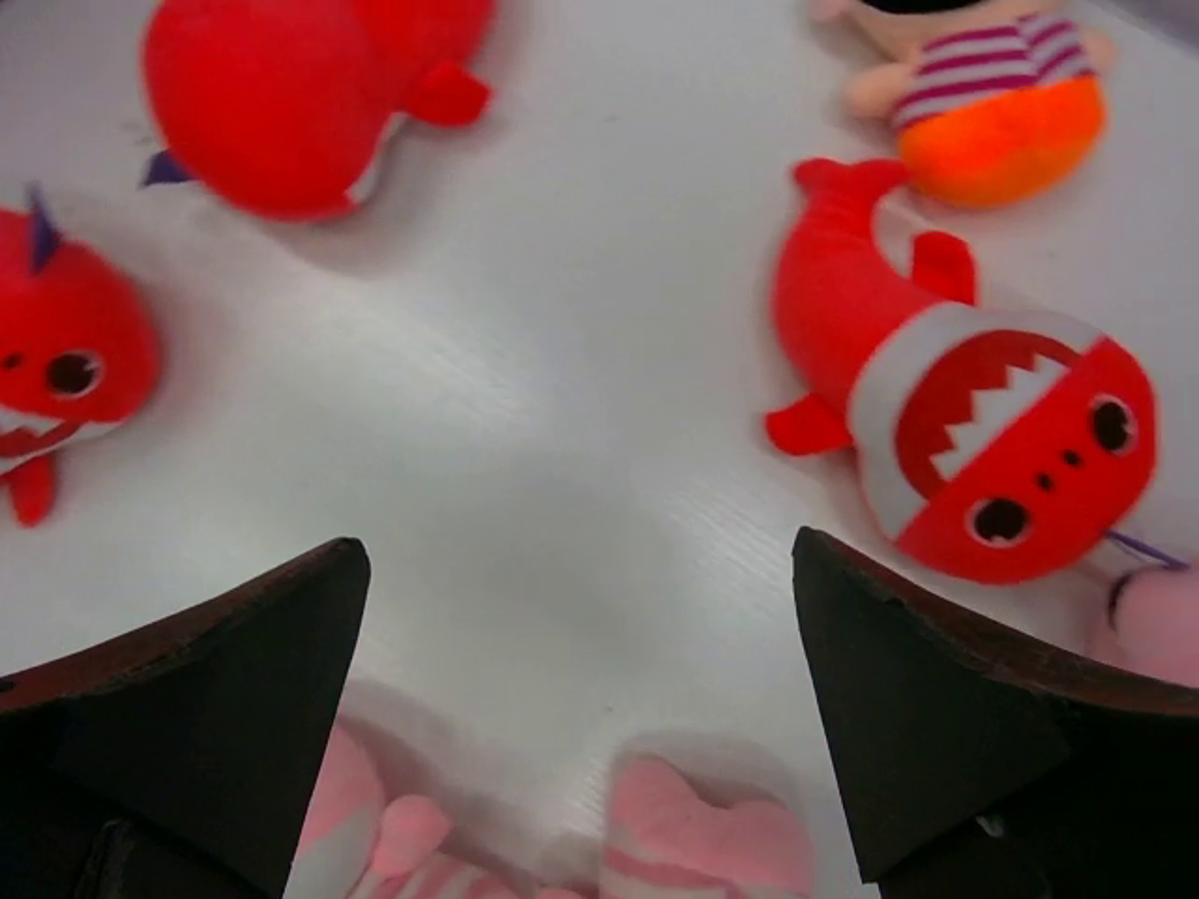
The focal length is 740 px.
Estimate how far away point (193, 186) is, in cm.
40.2
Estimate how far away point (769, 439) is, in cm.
38.2
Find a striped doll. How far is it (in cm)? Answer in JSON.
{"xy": [988, 94], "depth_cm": 33.2}
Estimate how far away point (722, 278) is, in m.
0.39
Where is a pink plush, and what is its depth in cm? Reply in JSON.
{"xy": [1147, 637], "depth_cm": 29.9}
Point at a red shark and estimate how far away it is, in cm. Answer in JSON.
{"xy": [1001, 429], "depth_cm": 28.7}
